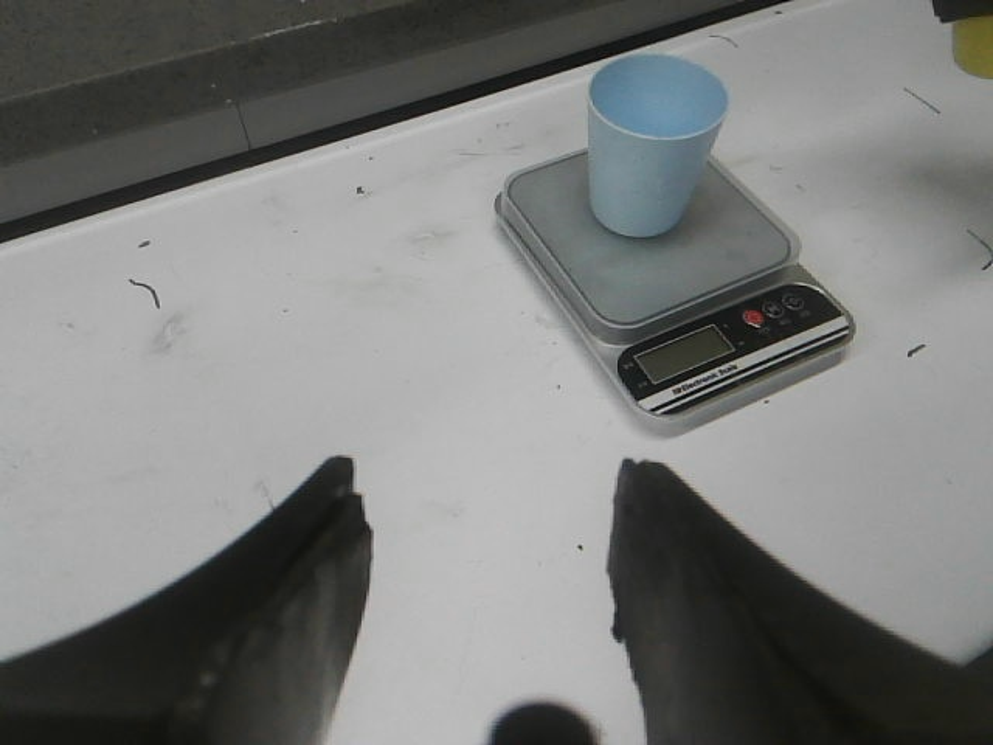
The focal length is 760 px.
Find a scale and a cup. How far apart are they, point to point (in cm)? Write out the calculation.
Scale: at (702, 317), depth: about 43.7 cm
Cup: at (657, 107), depth: about 44.3 cm
Difference in the image plane: about 12.4 cm
Depth difference = 44.3 - 43.7 = 0.6 cm
Straight-line distance = sqrt(difference in the image plane^2 + depth difference^2) = sqrt(12.4^2 + 0.6^2) = 12.4 cm
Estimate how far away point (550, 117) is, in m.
0.59
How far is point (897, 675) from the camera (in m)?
0.07
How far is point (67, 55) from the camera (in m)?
0.47
